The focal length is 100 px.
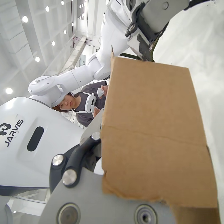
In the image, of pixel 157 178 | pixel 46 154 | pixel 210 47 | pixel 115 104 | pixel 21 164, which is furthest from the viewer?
pixel 46 154

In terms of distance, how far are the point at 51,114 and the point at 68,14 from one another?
756.1 centimetres

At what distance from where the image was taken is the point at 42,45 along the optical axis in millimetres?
4333

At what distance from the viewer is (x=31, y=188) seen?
271 millimetres

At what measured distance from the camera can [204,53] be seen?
0.222 m

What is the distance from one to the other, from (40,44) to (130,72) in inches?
239.20

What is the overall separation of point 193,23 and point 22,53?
18.009 ft

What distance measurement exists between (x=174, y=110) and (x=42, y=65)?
6.156 meters

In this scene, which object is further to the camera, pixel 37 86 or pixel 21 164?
pixel 37 86

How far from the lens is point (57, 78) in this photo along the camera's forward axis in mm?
433

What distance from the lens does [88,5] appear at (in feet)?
16.148

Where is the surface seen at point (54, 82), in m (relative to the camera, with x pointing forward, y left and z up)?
(0.427, 0.251, 0.129)

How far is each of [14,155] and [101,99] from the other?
2.401 ft

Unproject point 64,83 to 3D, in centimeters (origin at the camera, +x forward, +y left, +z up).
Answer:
(44.5, 21.8, 12.9)

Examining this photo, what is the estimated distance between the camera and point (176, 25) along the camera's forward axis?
0.327 metres

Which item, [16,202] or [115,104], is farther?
[16,202]

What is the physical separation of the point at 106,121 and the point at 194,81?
299 mm

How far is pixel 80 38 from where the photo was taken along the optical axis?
606.4cm

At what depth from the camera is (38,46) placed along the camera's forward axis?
4.157 metres

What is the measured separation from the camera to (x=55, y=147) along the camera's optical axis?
0.998 ft

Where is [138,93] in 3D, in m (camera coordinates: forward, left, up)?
(0.083, -0.021, 0.016)

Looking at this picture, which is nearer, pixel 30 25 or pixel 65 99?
pixel 65 99

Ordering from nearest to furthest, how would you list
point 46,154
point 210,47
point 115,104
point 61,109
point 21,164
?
point 115,104
point 210,47
point 21,164
point 46,154
point 61,109
